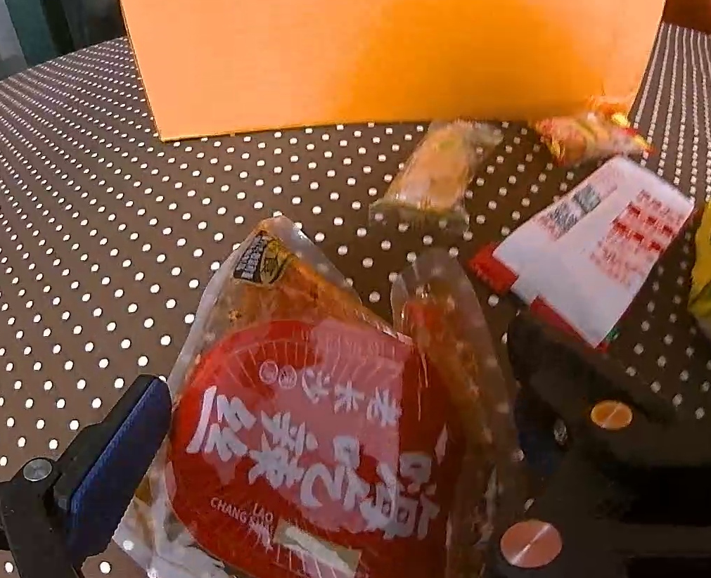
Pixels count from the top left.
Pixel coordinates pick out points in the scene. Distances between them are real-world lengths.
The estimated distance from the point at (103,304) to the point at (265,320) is 91 millimeters.
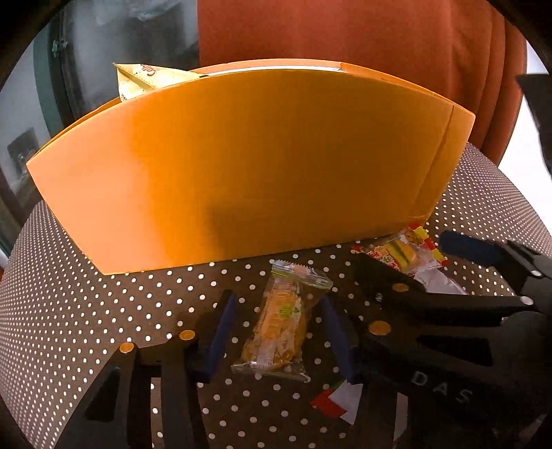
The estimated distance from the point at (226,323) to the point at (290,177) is 75 millimeters.
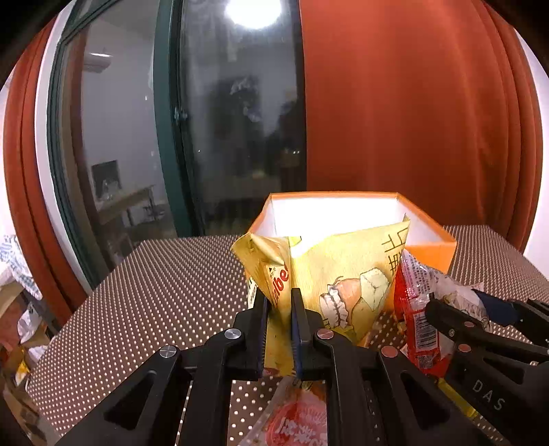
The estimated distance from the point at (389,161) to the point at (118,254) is 1405 millimeters.
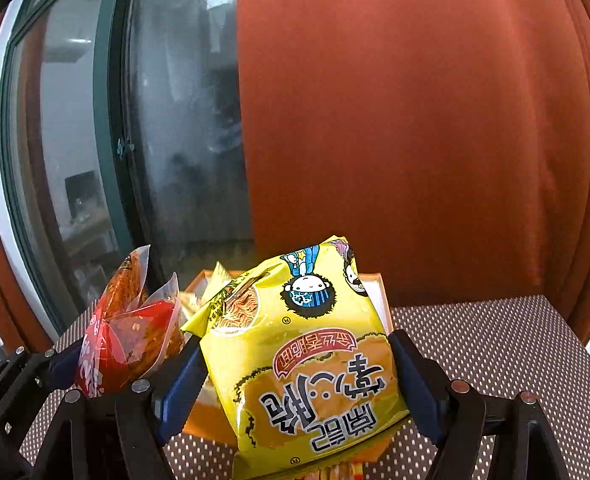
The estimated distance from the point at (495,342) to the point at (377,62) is 491 millimeters.
